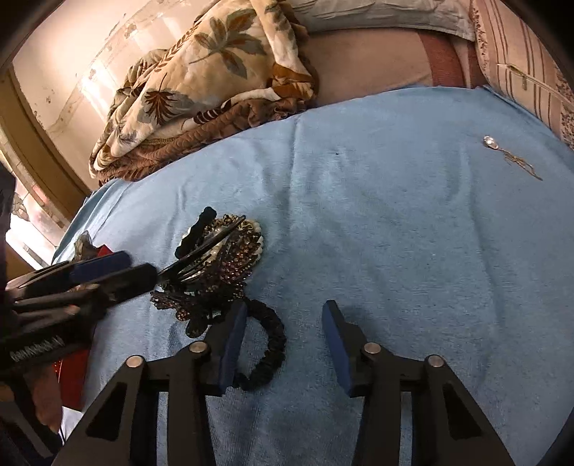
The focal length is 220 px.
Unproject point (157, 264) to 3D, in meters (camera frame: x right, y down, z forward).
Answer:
(-0.141, 0.019, 0.219)

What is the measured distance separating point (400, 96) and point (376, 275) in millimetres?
349

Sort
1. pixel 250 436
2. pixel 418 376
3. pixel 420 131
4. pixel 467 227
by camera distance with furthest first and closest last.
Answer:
1. pixel 420 131
2. pixel 467 227
3. pixel 250 436
4. pixel 418 376

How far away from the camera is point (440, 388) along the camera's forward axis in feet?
0.157

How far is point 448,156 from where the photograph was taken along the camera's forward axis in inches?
6.23

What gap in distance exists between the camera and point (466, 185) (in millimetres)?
132

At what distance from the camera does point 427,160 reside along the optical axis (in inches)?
6.53

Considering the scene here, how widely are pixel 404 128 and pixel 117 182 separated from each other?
28.03 inches

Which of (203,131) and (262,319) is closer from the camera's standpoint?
(262,319)

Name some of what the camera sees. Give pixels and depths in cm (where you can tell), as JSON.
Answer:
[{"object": "folded leaf-print blanket", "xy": [215, 90], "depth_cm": 32.6}, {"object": "thin pendant chain", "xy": [509, 158]}]

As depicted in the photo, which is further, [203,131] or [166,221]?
[203,131]

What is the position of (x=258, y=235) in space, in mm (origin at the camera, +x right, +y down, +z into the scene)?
(-20, -10, 179)

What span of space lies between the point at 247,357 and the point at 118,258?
0.127 meters

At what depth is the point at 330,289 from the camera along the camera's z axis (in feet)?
0.436

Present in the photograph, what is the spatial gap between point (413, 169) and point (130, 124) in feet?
1.815

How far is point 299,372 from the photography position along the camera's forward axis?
108 millimetres

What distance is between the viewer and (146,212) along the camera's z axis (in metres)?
0.322

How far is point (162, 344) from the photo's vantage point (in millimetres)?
151
